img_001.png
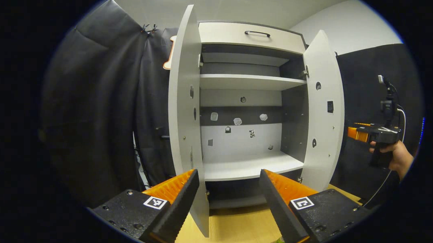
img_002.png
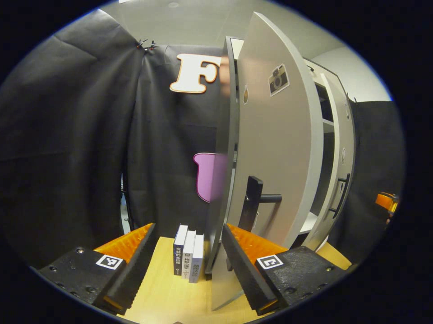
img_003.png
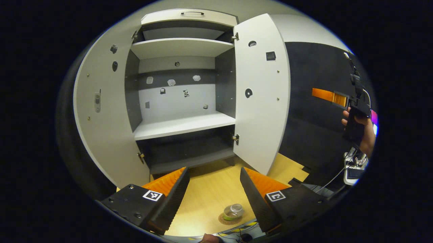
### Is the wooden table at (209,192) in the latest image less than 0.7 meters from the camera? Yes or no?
Yes

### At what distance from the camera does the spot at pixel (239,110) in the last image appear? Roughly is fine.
Roughly 0.46 meters from the viewpoint.

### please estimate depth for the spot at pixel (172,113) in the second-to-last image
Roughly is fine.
Roughly 0.63 meters.

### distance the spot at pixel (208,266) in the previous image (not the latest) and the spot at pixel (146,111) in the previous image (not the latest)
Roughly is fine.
approx 0.78 meters

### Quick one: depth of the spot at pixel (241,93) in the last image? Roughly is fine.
About 0.42 meters.

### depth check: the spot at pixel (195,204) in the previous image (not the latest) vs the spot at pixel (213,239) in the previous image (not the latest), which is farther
The spot at pixel (195,204) in the previous image (not the latest) is further.

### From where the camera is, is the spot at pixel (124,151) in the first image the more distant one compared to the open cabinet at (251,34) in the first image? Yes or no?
Yes

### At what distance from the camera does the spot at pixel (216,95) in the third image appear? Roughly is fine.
I'd say 0.70 meters.

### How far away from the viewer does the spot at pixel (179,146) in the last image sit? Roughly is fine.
It's roughly 0.61 meters from the lens.

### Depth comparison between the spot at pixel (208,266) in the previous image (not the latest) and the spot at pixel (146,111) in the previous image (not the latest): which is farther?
It's the spot at pixel (146,111) in the previous image (not the latest).

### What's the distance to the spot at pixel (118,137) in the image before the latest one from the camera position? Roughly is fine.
0.46 meters or so.

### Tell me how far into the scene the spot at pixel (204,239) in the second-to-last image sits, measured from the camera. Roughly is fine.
0.51 meters from the camera.

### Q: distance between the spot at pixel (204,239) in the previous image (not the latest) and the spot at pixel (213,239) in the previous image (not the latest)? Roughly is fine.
About 0.19 meters apart.

